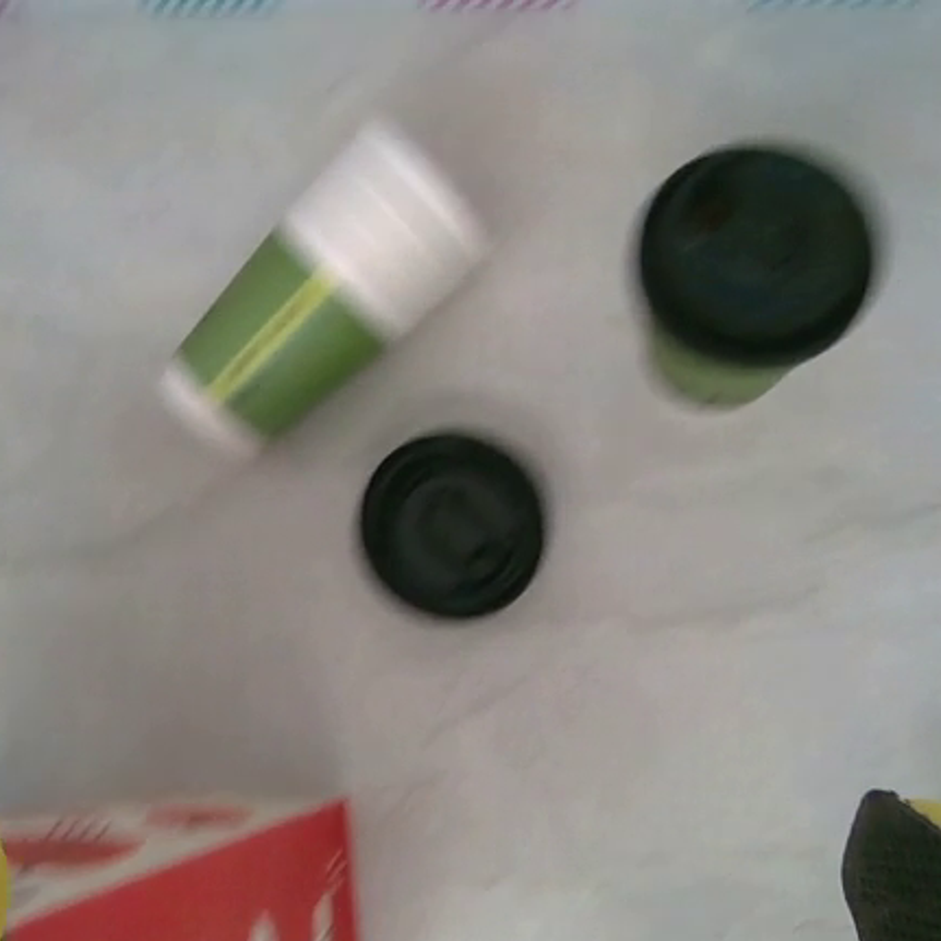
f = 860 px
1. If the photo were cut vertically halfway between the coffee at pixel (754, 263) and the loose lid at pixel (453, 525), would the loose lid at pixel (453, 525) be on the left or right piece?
Left.
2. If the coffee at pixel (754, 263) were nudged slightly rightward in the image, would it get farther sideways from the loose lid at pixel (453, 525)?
Yes.
